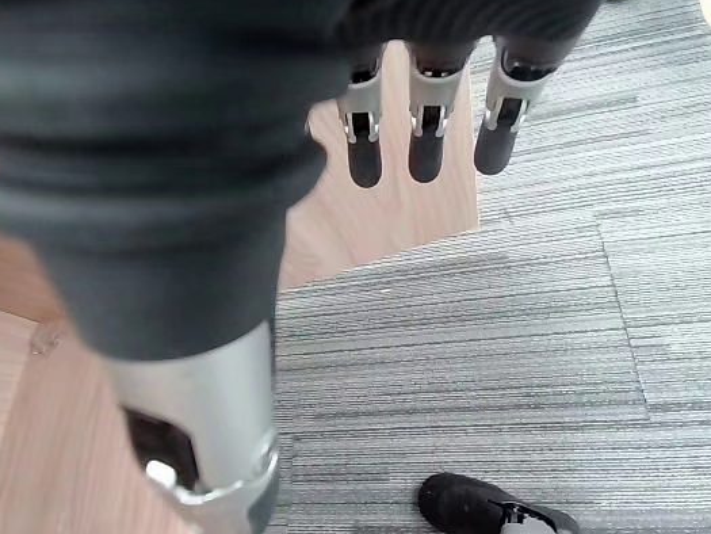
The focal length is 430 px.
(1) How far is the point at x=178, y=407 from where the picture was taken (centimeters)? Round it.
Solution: About 6 centimeters
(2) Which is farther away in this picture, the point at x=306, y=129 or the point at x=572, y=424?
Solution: The point at x=572, y=424
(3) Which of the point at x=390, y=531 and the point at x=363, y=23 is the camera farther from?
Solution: The point at x=390, y=531
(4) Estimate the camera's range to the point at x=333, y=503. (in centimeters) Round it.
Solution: About 52 centimeters
